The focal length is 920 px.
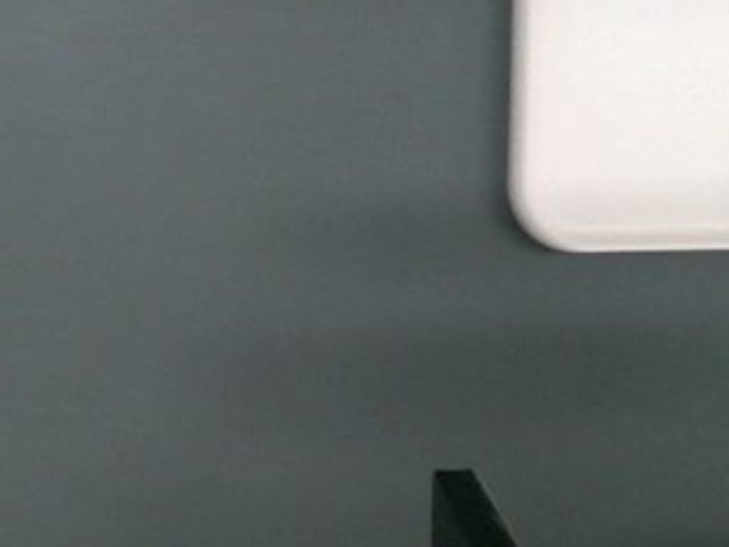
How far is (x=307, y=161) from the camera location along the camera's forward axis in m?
0.45

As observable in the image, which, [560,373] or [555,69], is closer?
[555,69]

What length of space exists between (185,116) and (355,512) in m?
0.23

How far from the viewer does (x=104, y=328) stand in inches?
18.19

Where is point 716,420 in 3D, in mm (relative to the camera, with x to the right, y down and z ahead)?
(179, 74, 512)

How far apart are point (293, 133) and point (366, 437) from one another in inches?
6.46

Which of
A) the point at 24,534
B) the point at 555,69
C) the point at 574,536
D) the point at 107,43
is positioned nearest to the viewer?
the point at 107,43

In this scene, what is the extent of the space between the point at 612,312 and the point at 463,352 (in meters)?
0.08

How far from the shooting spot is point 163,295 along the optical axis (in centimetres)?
46.1

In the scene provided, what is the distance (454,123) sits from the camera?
45.7cm

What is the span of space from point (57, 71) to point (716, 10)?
0.32 metres

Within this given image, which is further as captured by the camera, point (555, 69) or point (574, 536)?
point (574, 536)

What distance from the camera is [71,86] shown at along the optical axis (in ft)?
1.41

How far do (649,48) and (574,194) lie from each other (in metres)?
0.08

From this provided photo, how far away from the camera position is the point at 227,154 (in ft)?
1.47

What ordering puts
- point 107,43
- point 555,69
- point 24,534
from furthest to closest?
point 24,534 > point 555,69 > point 107,43

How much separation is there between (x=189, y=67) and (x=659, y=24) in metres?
0.23

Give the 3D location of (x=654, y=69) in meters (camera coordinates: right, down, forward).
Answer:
(0.139, -0.100, 0.461)

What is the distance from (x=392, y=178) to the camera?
0.46 metres

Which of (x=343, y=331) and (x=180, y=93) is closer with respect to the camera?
(x=180, y=93)

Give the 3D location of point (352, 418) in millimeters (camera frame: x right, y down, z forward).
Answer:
(-8, 75, 489)

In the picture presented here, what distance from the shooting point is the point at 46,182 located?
44.0cm

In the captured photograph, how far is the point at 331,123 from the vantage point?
45.0 cm
